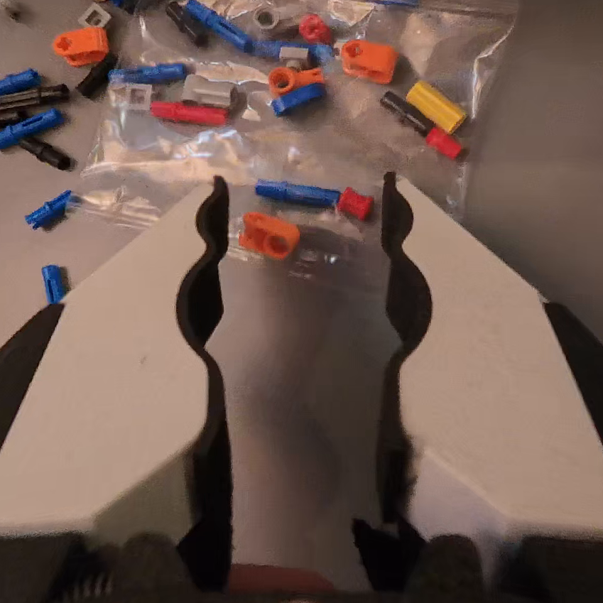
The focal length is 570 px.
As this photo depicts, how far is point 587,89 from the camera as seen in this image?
152 millimetres

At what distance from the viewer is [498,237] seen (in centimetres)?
15.4

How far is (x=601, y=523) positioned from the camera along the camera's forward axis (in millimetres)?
65

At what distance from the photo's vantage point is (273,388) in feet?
0.53

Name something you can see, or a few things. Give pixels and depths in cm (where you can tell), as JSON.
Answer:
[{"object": "orange connector", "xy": [269, 234], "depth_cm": 14.8}, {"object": "blue pin", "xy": [296, 190], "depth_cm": 15.6}, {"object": "clear bag", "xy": [457, 33]}]

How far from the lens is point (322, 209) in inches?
6.29

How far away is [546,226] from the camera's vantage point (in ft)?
0.50

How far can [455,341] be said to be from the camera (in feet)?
0.28
